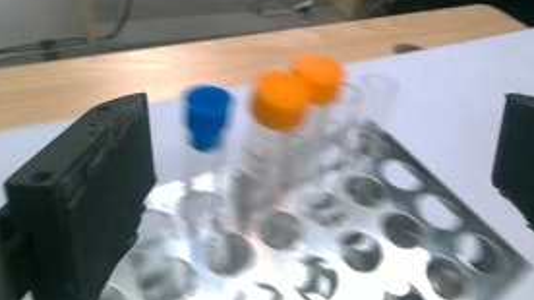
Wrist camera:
With the camera looking straight north, which compass direction, west or east, leads from the orange cap at (x=316, y=68) toward the blue cap at (x=207, y=99)? -> West.
When passing the blue cap at (x=207, y=99) over to the orange cap at (x=316, y=68), does the object travel rightward in the photo? -> Yes.
